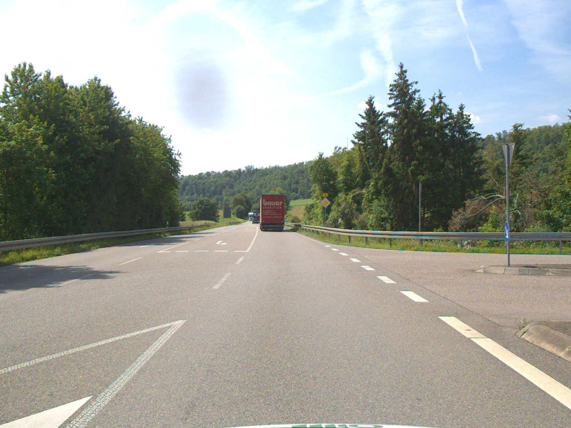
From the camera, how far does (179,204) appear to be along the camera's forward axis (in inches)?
3015

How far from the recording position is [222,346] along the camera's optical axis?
259 inches

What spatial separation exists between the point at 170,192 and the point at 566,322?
5909cm

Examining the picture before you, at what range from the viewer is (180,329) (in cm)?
761

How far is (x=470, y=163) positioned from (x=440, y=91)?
6502 mm

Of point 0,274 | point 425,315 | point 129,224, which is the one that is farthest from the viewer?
point 129,224

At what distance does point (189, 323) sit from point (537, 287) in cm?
788

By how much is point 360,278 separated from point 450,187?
1524 inches

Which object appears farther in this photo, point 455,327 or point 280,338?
point 455,327

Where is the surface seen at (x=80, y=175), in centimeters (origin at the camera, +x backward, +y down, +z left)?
(-3485, -219, 1222)

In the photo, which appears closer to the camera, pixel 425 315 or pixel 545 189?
pixel 425 315

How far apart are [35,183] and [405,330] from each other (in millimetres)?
27698

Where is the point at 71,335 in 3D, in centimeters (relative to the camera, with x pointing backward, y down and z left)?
(-730, 144, 266)

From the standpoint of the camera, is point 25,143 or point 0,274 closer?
point 0,274

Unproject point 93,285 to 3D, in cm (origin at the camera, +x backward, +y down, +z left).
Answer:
(-1246, 145, 409)

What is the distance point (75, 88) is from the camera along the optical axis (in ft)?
126

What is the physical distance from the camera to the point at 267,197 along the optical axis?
205 feet

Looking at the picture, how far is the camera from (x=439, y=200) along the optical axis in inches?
1637

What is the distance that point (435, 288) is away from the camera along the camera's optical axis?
39.5ft

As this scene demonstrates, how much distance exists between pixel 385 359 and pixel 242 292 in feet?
18.0

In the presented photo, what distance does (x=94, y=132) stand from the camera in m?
34.3

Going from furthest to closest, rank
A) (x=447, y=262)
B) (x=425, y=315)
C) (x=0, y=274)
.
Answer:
(x=447, y=262)
(x=0, y=274)
(x=425, y=315)

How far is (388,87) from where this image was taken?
142ft
